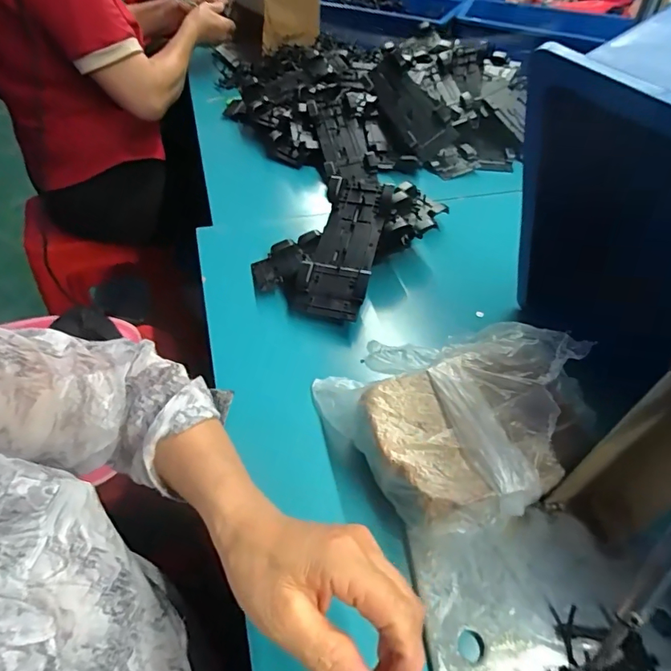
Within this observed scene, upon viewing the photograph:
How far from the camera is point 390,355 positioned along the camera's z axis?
1.567 feet

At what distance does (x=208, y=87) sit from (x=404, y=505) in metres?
0.985

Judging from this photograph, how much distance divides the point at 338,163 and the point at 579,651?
2.147 ft

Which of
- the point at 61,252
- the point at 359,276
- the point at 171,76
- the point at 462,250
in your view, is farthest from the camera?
the point at 61,252

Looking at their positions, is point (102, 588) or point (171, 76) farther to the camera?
point (171, 76)

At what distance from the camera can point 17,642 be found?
0.204 metres

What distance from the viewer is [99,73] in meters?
0.780

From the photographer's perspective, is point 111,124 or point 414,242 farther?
point 111,124

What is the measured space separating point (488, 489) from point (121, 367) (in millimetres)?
291

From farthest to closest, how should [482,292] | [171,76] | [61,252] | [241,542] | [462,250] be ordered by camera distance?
[61,252]
[171,76]
[462,250]
[482,292]
[241,542]

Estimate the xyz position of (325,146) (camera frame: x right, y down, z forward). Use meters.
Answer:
(-0.015, -0.308, 0.735)

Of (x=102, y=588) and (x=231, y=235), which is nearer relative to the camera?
(x=102, y=588)

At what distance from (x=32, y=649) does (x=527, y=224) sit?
1.563 ft

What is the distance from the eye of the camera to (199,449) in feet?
1.047

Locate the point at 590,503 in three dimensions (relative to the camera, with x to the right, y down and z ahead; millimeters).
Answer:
(206, 136, 363)

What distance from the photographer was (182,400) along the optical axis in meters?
0.351

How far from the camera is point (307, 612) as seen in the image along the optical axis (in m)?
0.222

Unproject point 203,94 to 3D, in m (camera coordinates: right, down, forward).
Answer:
(-0.279, -0.512, 0.965)

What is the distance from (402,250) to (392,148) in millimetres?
262

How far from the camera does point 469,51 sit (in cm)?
84.3

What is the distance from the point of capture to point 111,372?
0.353m

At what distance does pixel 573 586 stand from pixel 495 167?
0.647 metres

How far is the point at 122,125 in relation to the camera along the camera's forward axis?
93.1cm
